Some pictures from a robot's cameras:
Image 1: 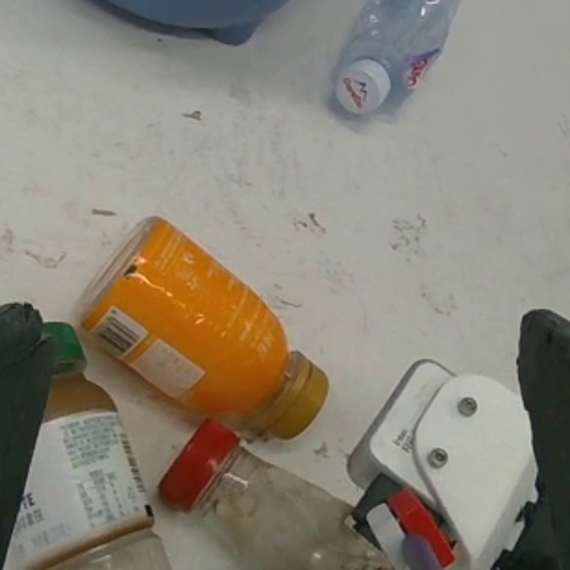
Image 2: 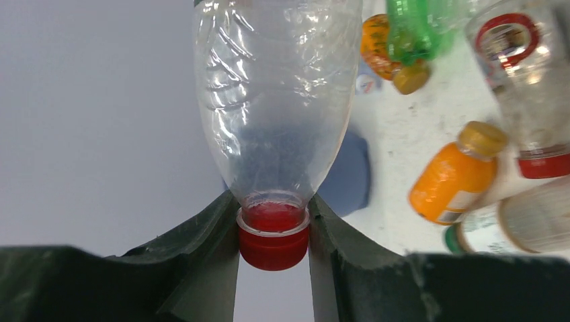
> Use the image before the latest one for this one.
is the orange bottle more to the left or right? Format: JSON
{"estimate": "left"}
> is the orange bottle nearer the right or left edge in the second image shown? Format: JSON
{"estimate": "right"}
